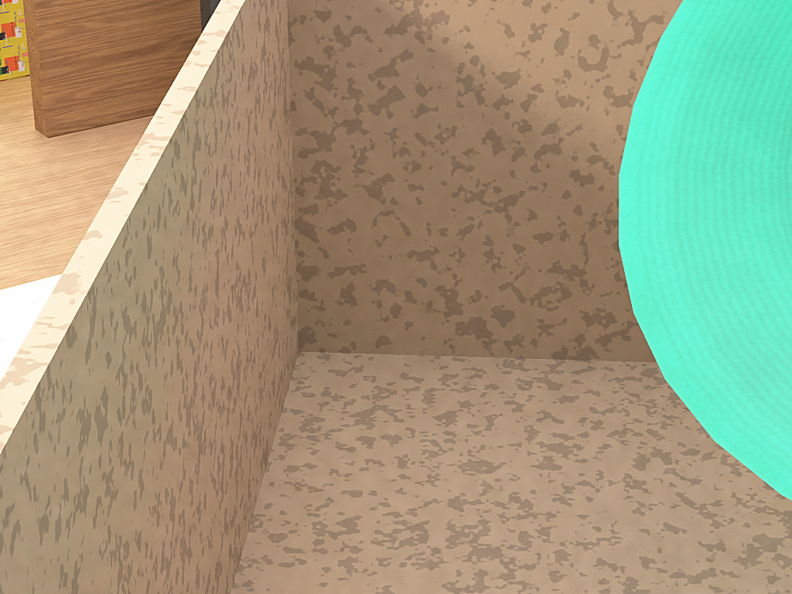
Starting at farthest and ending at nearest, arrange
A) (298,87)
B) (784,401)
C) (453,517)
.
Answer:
(298,87), (453,517), (784,401)

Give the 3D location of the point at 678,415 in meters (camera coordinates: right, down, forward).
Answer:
(0.072, 0.030, 0.475)

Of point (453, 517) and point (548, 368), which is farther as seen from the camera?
point (548, 368)

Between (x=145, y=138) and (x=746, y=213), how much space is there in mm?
107

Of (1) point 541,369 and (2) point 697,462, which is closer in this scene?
(2) point 697,462

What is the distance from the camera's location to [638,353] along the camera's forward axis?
0.501m

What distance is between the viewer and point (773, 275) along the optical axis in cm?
32.2

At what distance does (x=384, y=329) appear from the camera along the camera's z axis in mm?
505

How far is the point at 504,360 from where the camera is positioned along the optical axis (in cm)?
50.4

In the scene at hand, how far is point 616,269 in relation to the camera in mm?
491

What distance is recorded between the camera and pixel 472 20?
466 millimetres

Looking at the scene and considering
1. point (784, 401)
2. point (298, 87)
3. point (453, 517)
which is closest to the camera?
point (784, 401)

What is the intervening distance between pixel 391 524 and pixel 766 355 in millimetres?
142

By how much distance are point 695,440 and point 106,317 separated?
220mm

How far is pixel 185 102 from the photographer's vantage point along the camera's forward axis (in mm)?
343

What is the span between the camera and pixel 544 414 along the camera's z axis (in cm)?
47.7

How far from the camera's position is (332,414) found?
477 mm

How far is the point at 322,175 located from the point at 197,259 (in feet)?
0.445

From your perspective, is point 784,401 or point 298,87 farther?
point 298,87

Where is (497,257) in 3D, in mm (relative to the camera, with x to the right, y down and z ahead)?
(27, -10, 493)

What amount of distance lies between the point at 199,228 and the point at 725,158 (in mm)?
99

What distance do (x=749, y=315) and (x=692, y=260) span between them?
0.055 ft

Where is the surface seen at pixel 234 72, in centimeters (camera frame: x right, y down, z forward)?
(-3.4, -4.7, 39.1)
